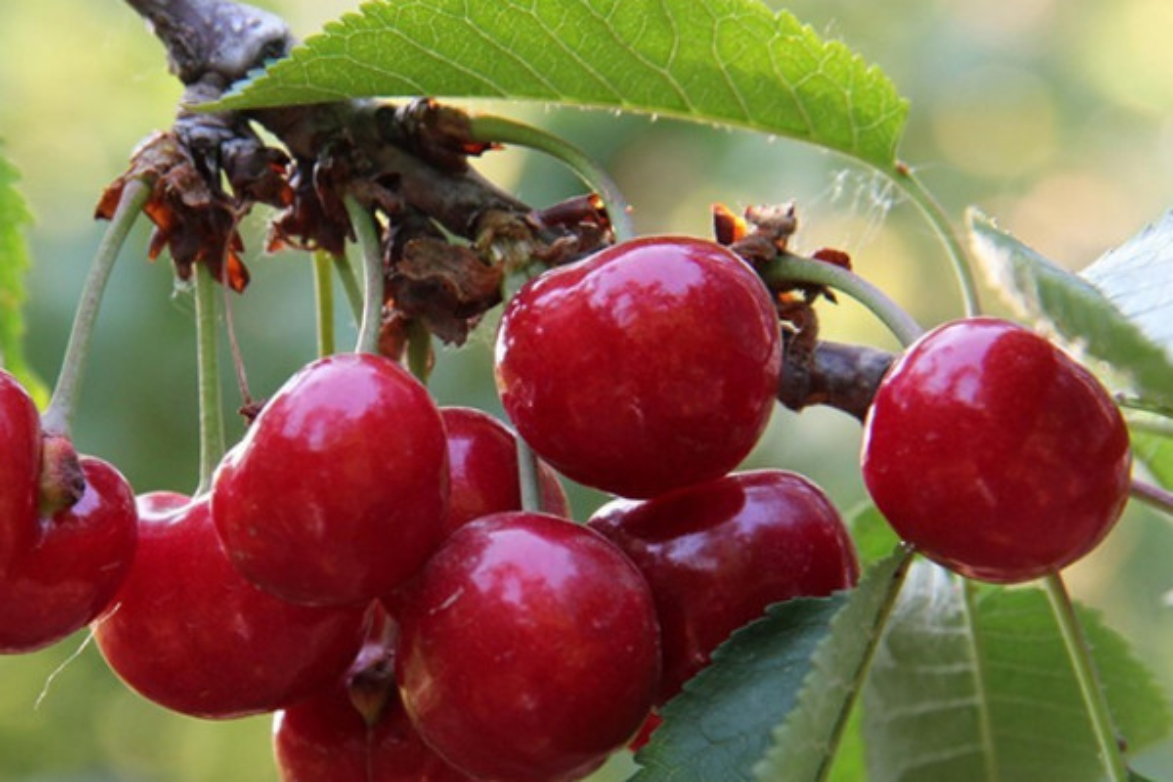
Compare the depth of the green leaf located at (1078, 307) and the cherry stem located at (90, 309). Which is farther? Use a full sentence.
Checking the green leaf located at (1078, 307) against the cherry stem located at (90, 309), the farther from the camera turns out to be the cherry stem.
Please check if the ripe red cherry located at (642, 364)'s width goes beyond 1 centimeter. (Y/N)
Y
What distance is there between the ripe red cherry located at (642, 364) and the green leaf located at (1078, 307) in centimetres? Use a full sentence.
The direct distance between the ripe red cherry located at (642, 364) and the green leaf located at (1078, 307) works out to 3.3 centimeters.
